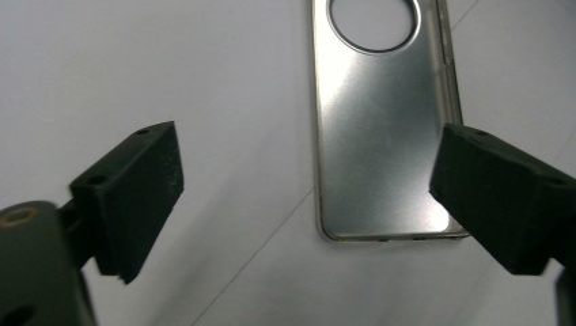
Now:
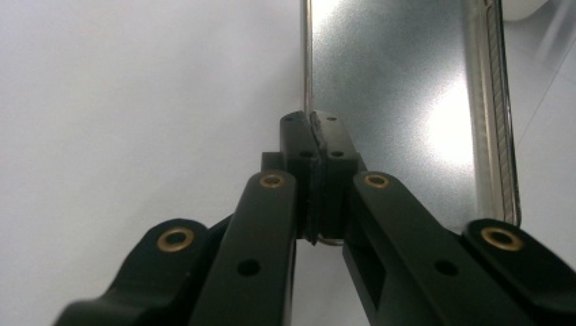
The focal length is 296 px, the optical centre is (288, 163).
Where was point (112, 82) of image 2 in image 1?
[129, 50]
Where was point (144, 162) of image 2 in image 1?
hidden
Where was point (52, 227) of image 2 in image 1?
hidden
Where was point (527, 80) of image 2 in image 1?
out of view
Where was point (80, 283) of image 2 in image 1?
hidden
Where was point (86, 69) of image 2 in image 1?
[99, 35]
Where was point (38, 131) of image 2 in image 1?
[55, 105]
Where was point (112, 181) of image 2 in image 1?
hidden
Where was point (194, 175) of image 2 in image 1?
[222, 159]
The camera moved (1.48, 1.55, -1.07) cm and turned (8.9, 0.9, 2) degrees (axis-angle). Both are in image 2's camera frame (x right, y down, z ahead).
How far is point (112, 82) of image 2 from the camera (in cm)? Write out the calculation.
Match in image 1: (129, 50)
Lens distortion: small
Corrected for the turn = (129, 50) rotated by (-8.9, -0.9, -2) degrees = (127, 105)
Disparity in y = 105 - 82 = 23 px
Pixels from centre = 105 - 163 = -58 px
Depth = (focal length * move down - pixels from centre * move ahead) / disparity = (296 * 1.55 - (-58) * (-1.07)) / 23 = (458.8 - 62.06) / 23 = 396.74 / 23 = 17.2 cm
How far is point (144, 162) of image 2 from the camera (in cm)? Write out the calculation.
Match in image 1: hidden, so can't triangulate
Depth: about 15.6 cm
